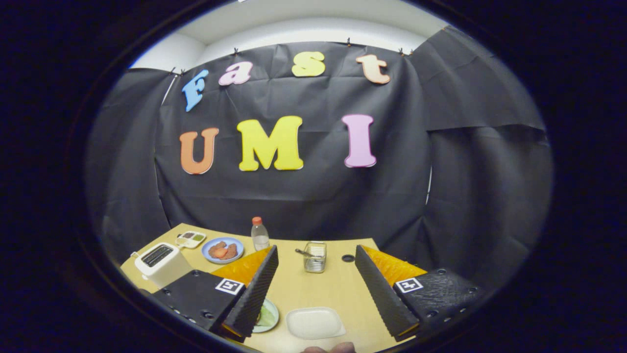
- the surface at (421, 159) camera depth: 74.7 centimetres
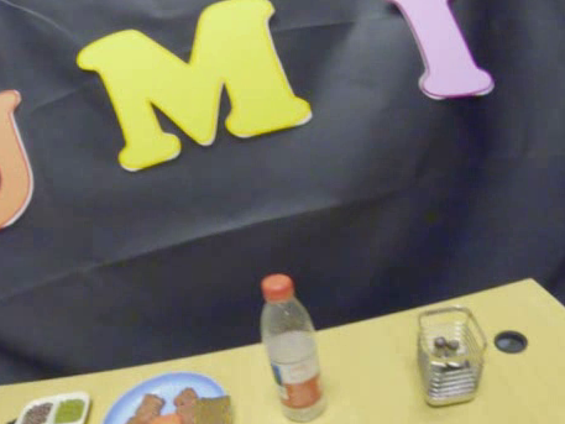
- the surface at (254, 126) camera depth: 69.3 centimetres
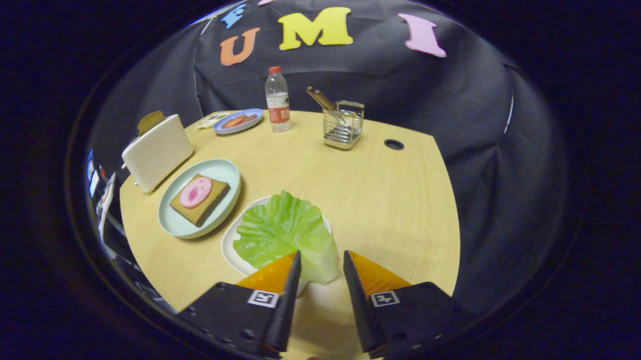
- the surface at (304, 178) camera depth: 29.6 centimetres
